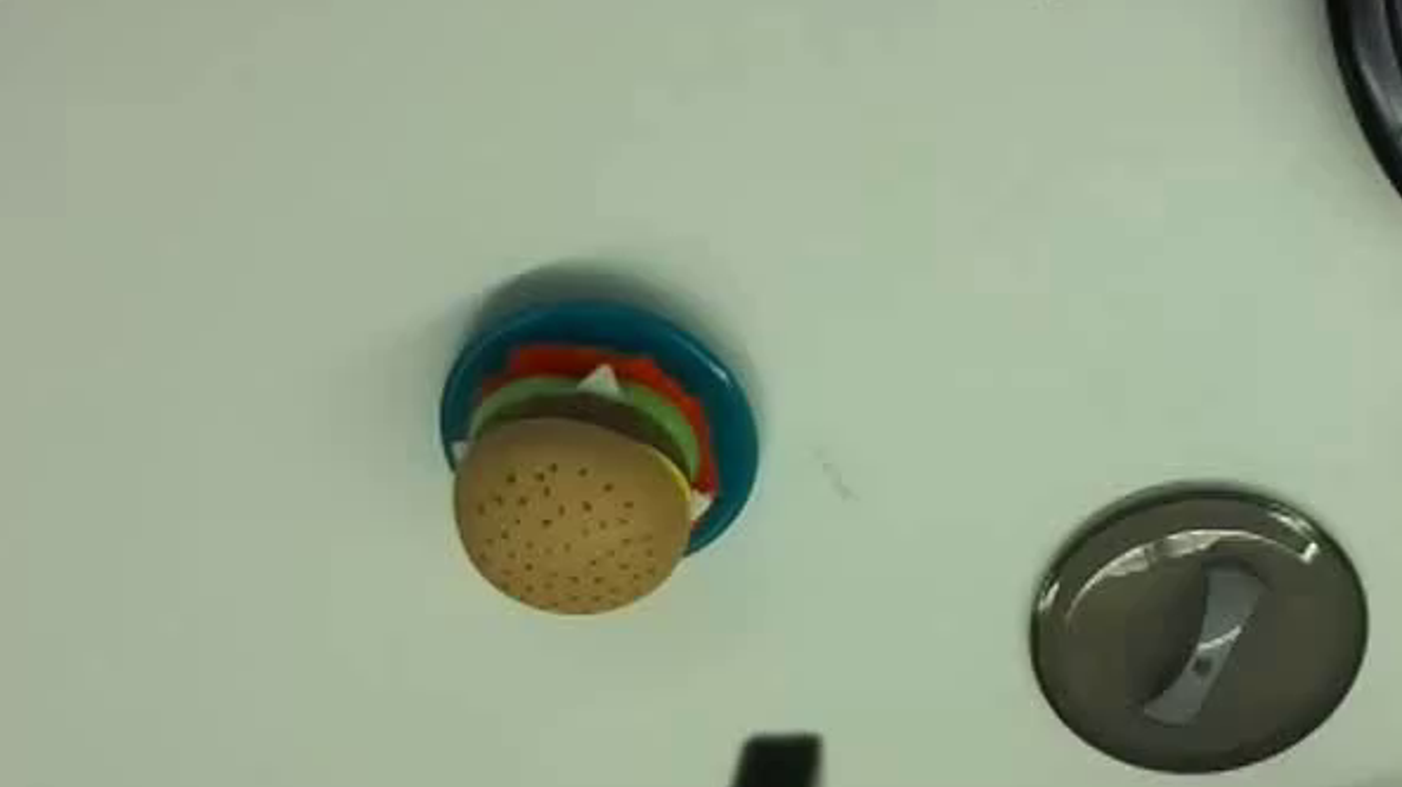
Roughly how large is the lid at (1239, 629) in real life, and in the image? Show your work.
Actual size ~ 11.2 cm
Endpoints: (1031, 629), (1365, 629)
Apparent size = 1365 - 1031 = 334 px
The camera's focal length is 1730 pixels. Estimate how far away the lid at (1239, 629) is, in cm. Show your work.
Distance = focal length * actual size / apparent size = 1730 * 11.2 / 334 = 58.0 cm
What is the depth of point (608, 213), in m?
0.52
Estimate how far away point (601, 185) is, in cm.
51.2
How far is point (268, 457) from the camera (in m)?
0.56
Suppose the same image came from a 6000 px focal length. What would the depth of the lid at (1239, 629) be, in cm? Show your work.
Distance = focal length * actual size / apparent size = 6000 * 11.2 / 334 = 201.2 cm
